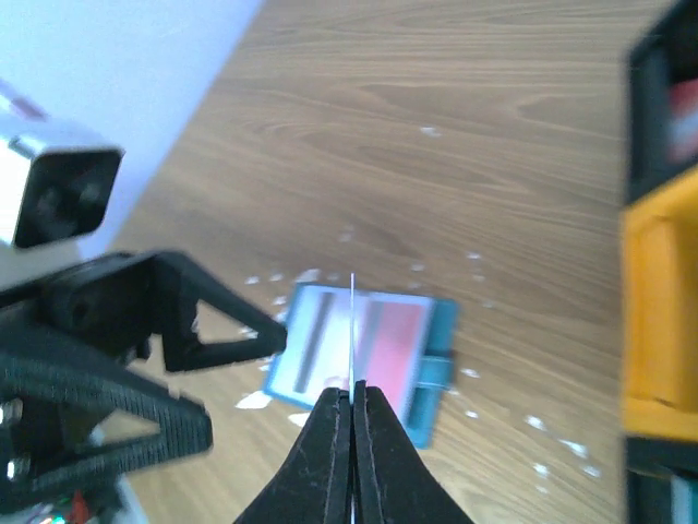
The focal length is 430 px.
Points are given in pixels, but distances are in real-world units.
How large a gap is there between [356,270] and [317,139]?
18.2 cm

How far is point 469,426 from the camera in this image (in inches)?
10.73

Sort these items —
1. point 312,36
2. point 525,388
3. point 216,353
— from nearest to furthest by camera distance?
point 216,353, point 525,388, point 312,36

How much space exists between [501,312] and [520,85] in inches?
7.75

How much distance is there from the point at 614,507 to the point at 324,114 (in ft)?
1.42

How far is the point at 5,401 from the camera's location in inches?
5.35

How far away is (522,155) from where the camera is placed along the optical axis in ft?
1.07

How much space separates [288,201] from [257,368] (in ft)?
0.59

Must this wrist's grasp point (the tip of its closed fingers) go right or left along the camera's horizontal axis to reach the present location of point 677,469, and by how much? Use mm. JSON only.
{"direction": "right", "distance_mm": 134}

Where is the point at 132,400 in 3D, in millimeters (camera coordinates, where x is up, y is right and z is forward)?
(-43, -69, 134)

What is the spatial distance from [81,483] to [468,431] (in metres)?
0.21

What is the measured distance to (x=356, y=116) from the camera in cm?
45.5

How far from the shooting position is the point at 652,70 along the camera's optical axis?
25.9 centimetres

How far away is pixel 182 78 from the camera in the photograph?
2.295 ft

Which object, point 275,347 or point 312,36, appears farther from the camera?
point 312,36

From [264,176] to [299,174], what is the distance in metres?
0.06

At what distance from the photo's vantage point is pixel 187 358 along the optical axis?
8.87 inches

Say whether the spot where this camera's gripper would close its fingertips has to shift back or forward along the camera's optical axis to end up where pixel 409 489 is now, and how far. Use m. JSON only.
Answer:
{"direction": "back", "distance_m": 0.040}

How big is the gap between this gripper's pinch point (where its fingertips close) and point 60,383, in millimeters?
98

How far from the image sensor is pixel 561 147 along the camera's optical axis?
1.026 feet

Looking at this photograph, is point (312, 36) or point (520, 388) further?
point (312, 36)

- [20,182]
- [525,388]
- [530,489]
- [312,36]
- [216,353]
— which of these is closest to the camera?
[20,182]

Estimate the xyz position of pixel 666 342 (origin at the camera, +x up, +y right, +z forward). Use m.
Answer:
(-0.036, 0.146, 0.195)

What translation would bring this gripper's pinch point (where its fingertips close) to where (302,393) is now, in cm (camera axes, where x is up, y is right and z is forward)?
(-7.0, -3.9, 24.3)

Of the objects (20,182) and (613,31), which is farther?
(613,31)

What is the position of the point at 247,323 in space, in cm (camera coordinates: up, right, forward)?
(-2.9, -5.1, 20.9)

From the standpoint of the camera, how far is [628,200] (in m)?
0.24
